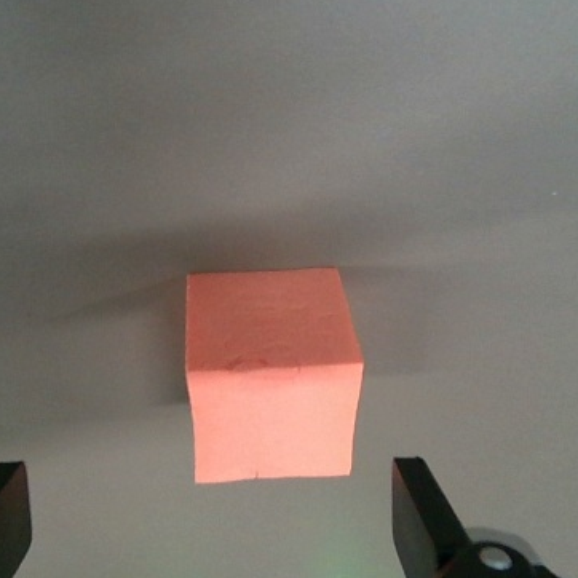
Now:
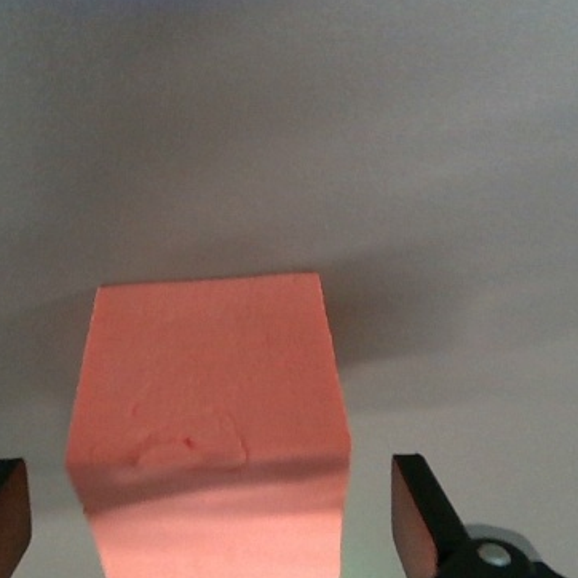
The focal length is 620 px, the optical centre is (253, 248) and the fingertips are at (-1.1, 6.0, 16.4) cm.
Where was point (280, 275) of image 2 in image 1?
[312, 268]
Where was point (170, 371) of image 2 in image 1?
[244, 323]
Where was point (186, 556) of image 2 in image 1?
[250, 450]
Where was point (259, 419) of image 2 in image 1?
[304, 350]
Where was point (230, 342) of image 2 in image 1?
[281, 307]
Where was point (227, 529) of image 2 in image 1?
[282, 427]
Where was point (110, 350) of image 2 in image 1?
[203, 311]
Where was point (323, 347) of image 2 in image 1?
[344, 313]
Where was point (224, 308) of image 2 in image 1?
[276, 289]
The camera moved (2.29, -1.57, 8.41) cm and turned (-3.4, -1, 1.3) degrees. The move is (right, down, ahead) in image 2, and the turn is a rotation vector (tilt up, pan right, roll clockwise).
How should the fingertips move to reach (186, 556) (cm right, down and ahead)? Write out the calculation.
Match in image 1: (250, 450)
Lens distortion: small
Without the rotation = (250, 450) rotated by (3.4, 1, -1.3) degrees = (265, 410)
Disparity in y = 410 - 556 = -146 px
Pixels from centre = 410 - 248 = 162 px
Depth = (focal length × move down - pixels from centre × move ahead) / disparity = (620 × (-1.57) - 162 × 8.41) / (-146) = (-973.4 - 1362.42) / (-146) = -2335.82 / (-146) = 16.0 cm
Right of the camera = (x - centre x) × depth / focal length = (186 - 253) × 16.0 / 620 = -1.7 cm
Down from the camera = (y - centre y) × depth / focal length = (556 - 248) × 16.0 / 620 = 7.9 cm
Offset = (right, down, depth) - fingertips = (-1.7, 7.9, 16.0) - (-1.1, 6.0, 16.4) = (-0.6, 1.9, -0.4) cm
Would the fingertips close on that exact spot? no
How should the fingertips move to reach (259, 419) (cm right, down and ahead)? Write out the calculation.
Match in image 1: (304, 350)
Lens distortion: small
Without the rotation = (304, 350) rotated by (3.4, 1, -1.3) degrees = (316, 311)
Disparity in y = 311 - 419 = -108 px
Pixels from centre = 311 - 248 = 63 px
Depth = (focal length × move down - pixels from centre × move ahead) / disparity = (620 × (-1.57) - 63 × 8.41) / (-108) = (-973.4 - 529.83) / (-108) = -1503.23 / (-108) = 13.9 cm
Right of the camera = (x - centre x) × depth / focal length = (259 - 253) × 13.9 / 620 = 0.1 cm
Down from the camera = (y - centre y) × depth / focal length = (419 - 248) × 13.9 / 620 = 3.8 cm
Offset = (right, down, depth) - fingertips = (0.1, 3.8, 13.9) - (-1.1, 6.0, 16.4) = (1.2, -2.2, -2.5) cm
Would the fingertips close on that exact spot? no
